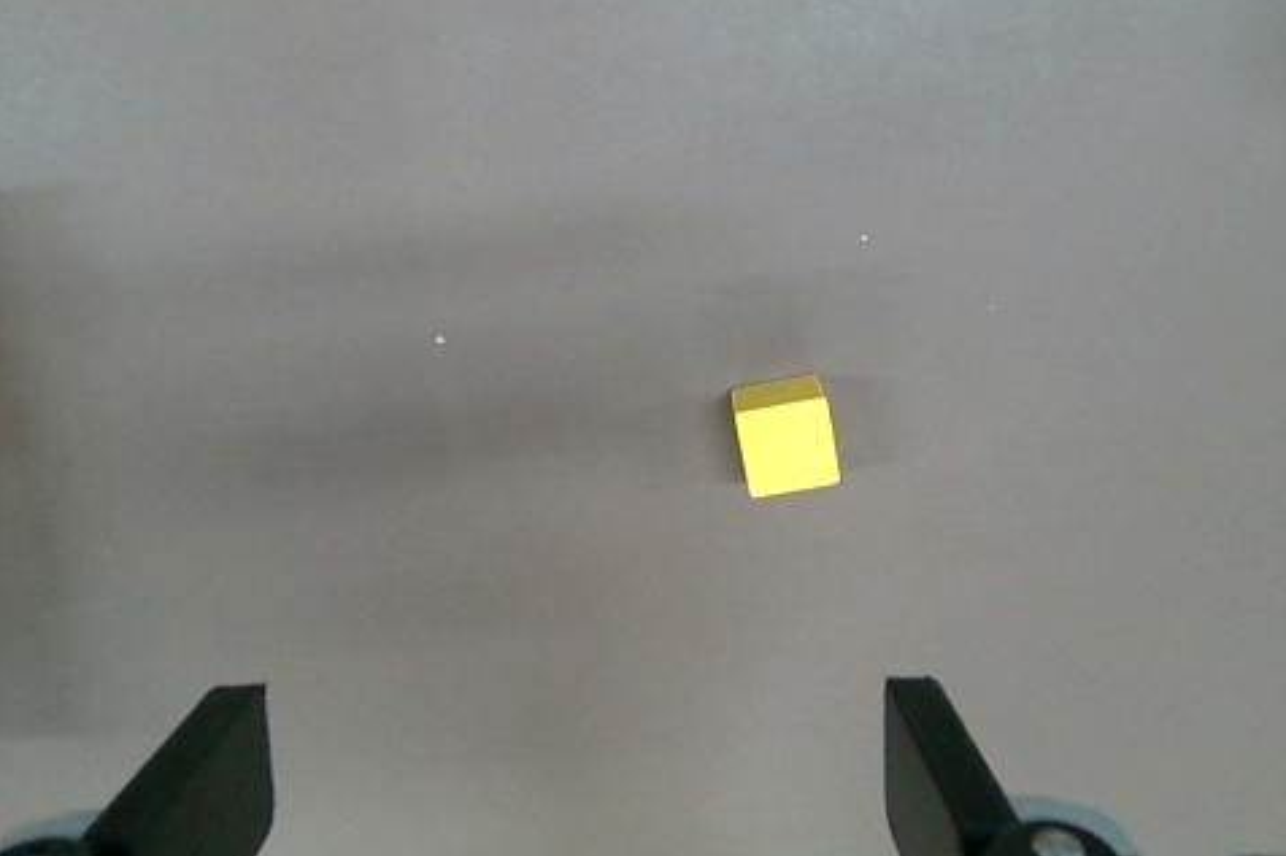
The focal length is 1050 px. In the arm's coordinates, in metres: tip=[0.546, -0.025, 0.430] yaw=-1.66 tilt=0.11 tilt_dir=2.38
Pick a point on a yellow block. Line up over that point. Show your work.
Yellow block: pixel (787, 444)
Spot straight below the gripper: (673, 269)
Offset right in the image: about 0.062 m
Offset up in the image: about -0.087 m
Image right, in the arm's axes = (cos(yaw), sin(yaw)) = (cos(-1.66), sin(-1.66)) = (-0.089, -0.996)
Image up, in the arm's axes = (-sin(yaw), cos(yaw)) = (0.996, -0.089)
Move = offset right * image right + offset up * image up = 0.062 * (-0.089, -0.996) + (-0.087) * (0.996, -0.089) = (-0.092, -0.054) m
Target = tip + move = (0.546, -0.025) + (-0.092, -0.054) = (0.454, -0.079) m
Length of the move = sqrt((-0.092)^2 + (-0.054)^2) = 0.107 m
Lined up before the move (within 0.02 m)? 0.107 >= 0.02, so no
